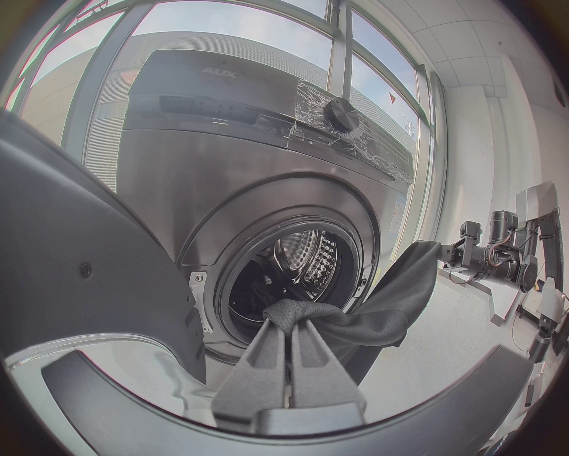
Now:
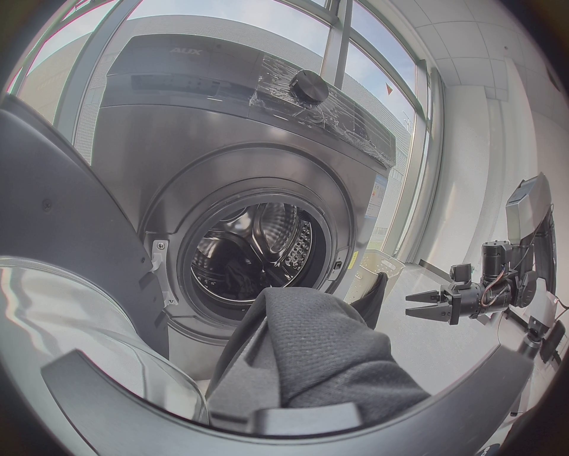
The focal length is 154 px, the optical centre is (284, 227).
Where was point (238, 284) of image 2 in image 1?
[264, 305]
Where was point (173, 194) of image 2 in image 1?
[213, 227]
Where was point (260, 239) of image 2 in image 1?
[280, 257]
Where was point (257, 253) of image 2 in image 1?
[277, 271]
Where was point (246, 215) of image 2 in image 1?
hidden
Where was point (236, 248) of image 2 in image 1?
[258, 268]
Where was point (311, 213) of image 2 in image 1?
[342, 237]
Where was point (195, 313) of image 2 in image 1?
[229, 338]
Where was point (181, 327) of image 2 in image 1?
[214, 352]
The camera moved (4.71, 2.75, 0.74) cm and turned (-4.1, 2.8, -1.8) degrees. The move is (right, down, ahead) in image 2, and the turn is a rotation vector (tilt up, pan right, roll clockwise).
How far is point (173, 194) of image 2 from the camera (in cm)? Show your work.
In image 1: (213, 227)
Lens distortion: too large to triangulate
Estimated depth ≈ 17.7 cm
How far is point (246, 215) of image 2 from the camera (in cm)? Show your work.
In image 1: hidden, so can't triangulate
Estimated depth ≈ 52.7 cm
